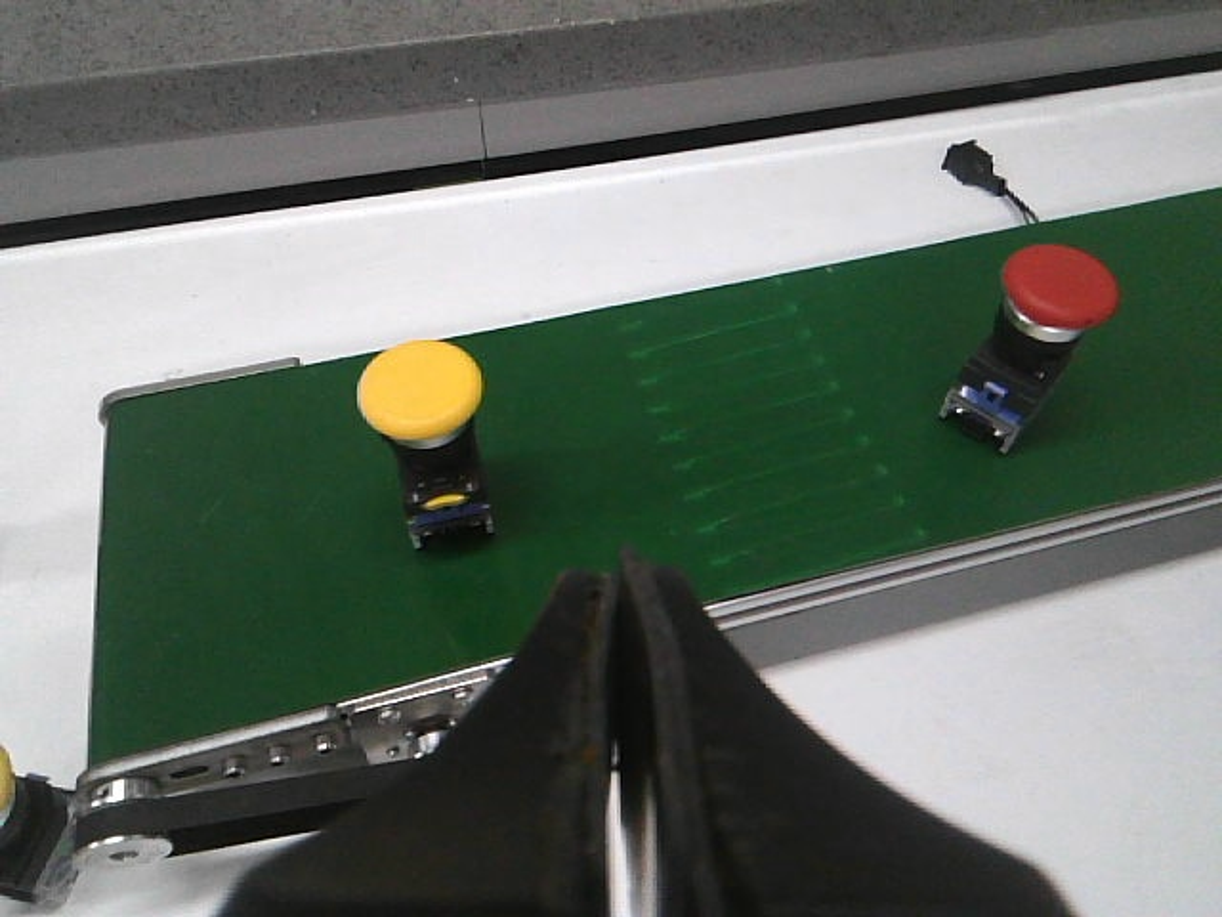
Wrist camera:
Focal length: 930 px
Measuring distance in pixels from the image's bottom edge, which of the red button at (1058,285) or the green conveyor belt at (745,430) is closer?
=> the green conveyor belt
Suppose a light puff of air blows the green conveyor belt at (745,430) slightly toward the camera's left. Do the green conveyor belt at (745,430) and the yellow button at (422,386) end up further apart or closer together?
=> closer together
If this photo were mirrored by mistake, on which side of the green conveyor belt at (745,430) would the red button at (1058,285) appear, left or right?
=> left
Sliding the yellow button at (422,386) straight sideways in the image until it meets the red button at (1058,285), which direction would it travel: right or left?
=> right
